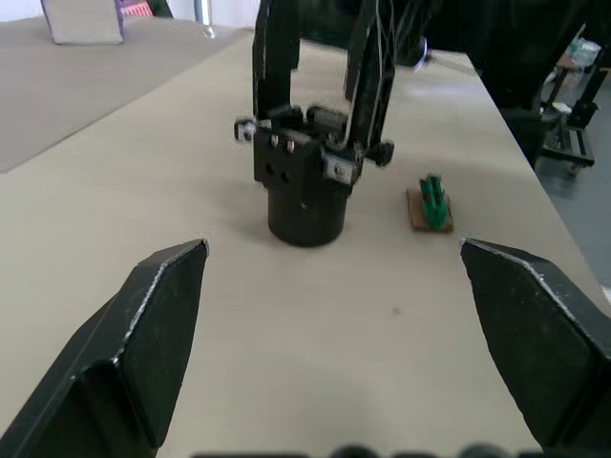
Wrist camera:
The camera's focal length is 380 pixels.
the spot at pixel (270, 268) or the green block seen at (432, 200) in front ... spot at pixel (270, 268)
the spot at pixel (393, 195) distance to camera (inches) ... 11.0
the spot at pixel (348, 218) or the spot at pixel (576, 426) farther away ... spot at pixel (348, 218)
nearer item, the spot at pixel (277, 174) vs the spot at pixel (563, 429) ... spot at pixel (563, 429)
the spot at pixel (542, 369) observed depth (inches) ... 2.7
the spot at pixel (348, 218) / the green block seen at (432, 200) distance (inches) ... 2.2
